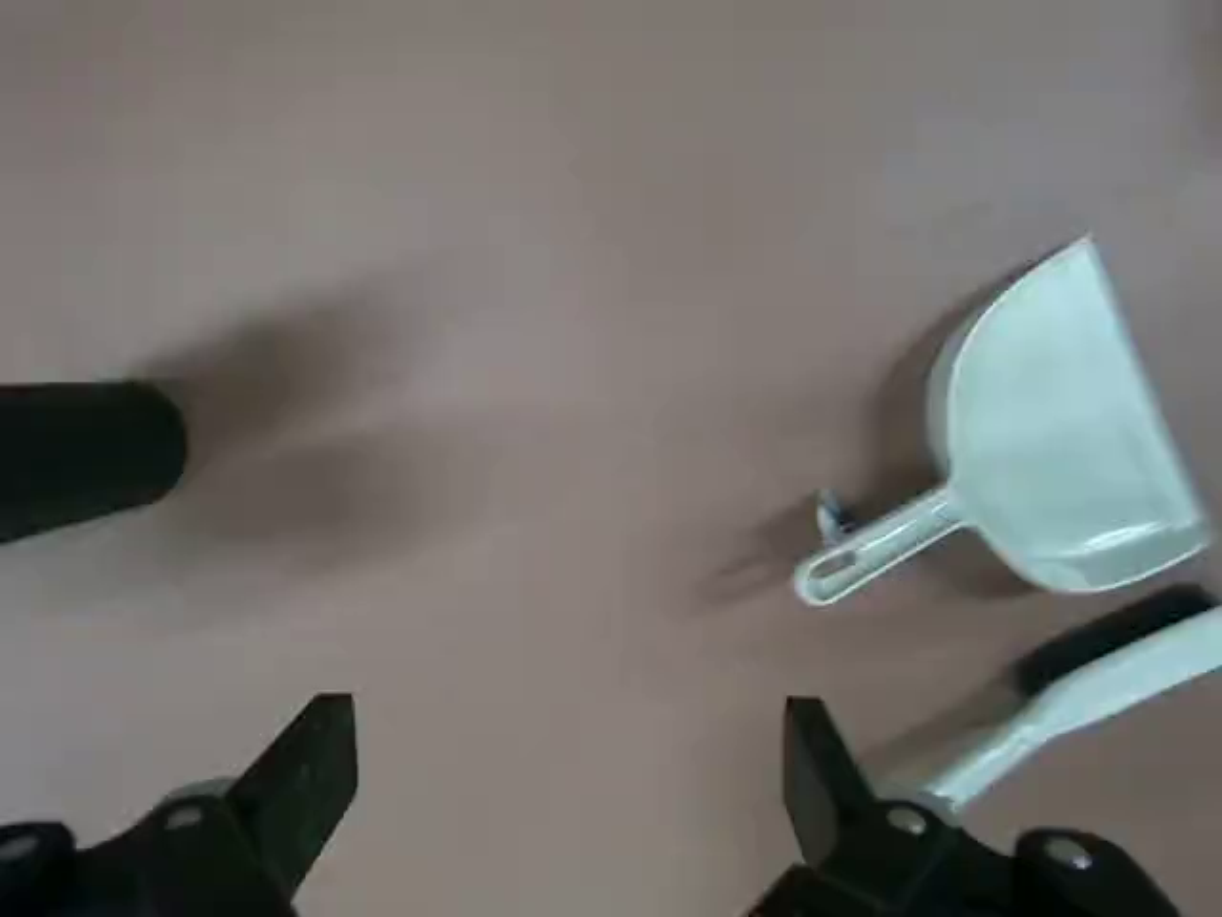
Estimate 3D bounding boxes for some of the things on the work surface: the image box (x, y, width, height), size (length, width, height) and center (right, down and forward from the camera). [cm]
white dustpan: [794, 239, 417, 367]; [29.0, 23.6, 6.9]; [25.9, 1.8, 50.9] cm

